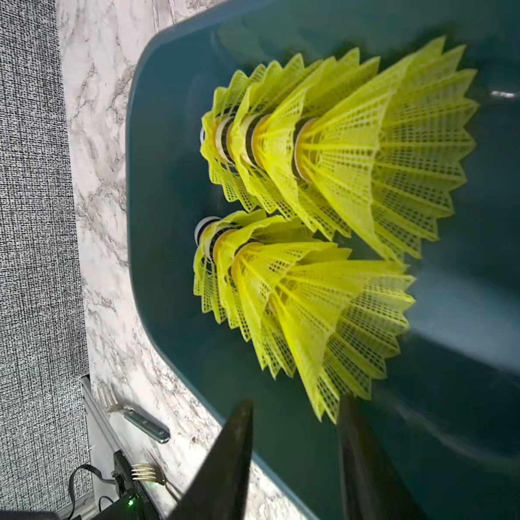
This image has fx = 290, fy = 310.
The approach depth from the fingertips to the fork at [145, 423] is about 18.7 cm.
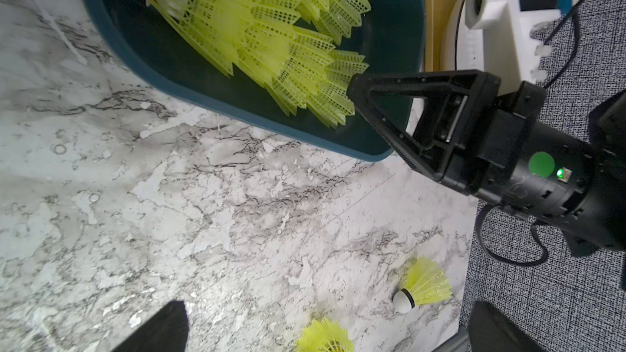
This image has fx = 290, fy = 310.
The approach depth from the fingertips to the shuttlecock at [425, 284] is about 21.8 cm.
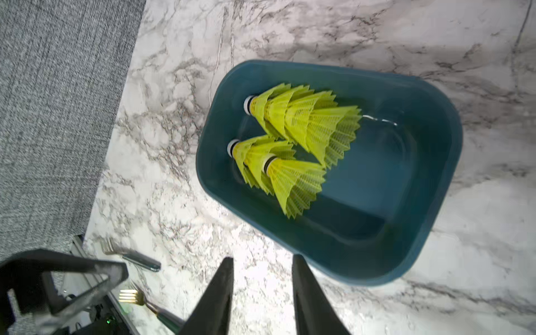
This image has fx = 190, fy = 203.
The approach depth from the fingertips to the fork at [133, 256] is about 21.1 cm.
